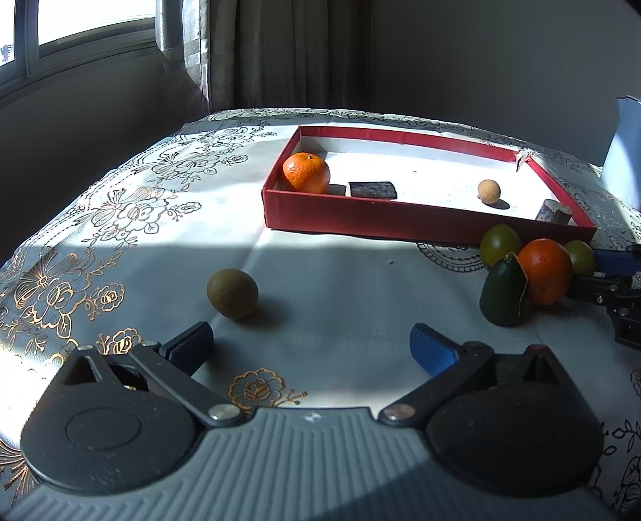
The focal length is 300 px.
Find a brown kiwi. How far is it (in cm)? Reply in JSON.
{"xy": [232, 293], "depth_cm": 15.1}
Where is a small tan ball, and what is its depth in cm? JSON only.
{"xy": [489, 189], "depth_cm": 25.9}
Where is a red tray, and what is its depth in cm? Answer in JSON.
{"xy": [401, 225], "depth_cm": 21.2}
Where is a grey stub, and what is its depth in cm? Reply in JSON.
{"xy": [554, 211], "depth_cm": 21.0}
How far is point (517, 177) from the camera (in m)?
0.327
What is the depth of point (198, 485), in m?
0.037
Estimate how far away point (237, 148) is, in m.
0.388
